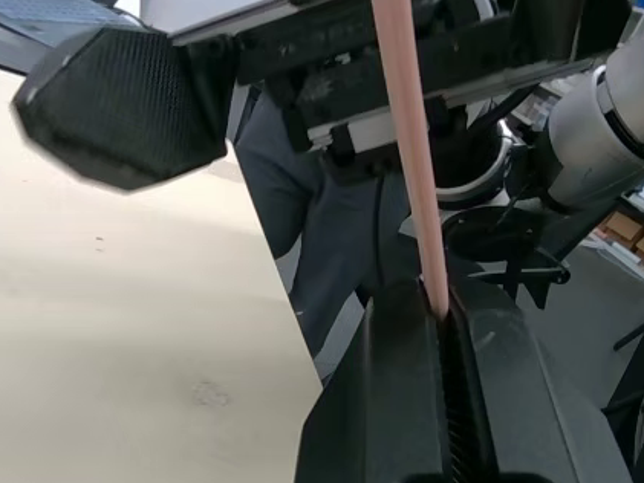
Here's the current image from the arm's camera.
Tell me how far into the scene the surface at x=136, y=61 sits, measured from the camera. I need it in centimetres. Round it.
Approximately 13 cm.

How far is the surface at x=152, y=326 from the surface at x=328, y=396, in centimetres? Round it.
Straight line: 28 cm.

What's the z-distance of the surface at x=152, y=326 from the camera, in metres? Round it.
0.34 m.

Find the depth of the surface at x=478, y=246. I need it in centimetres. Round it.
Around 35 cm.

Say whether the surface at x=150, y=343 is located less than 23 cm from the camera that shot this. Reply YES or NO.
NO

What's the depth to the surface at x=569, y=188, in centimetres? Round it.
Somewhere near 31 cm.

